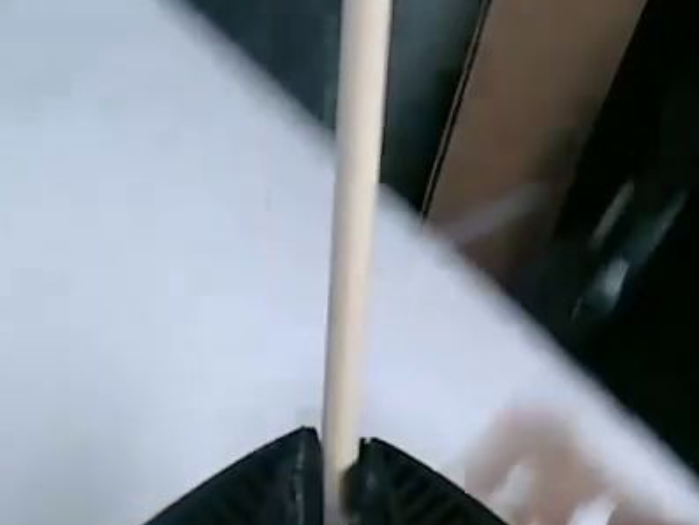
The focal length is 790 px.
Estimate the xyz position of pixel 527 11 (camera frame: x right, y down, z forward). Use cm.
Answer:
(25.2, -35.4, 115.3)

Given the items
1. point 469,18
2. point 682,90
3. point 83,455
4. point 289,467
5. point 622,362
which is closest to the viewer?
point 289,467

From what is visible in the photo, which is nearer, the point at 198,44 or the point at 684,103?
the point at 198,44

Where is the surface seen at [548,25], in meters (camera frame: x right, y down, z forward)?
(0.299, -0.354, 1.221)

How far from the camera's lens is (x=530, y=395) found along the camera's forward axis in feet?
1.564

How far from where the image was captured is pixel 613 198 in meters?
1.940

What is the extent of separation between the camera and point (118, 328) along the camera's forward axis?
0.425 meters

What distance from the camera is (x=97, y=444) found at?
372 millimetres

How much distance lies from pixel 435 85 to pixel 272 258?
32.30 inches

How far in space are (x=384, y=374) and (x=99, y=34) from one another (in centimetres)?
36.2

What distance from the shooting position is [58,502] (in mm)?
346

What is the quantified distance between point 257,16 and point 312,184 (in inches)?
17.74

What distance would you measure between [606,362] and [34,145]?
536 millimetres

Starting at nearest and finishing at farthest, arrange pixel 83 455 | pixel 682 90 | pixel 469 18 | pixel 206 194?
pixel 83 455, pixel 206 194, pixel 469 18, pixel 682 90

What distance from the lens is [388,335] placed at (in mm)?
479

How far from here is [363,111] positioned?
0.382ft

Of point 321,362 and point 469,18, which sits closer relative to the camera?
point 321,362

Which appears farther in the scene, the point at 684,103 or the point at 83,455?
the point at 684,103

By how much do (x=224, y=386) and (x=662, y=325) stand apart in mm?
436

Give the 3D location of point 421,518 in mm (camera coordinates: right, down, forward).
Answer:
(10, 35, 107)

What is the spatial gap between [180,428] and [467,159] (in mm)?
940

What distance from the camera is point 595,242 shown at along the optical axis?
1964 mm

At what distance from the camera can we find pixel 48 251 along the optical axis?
1.480ft
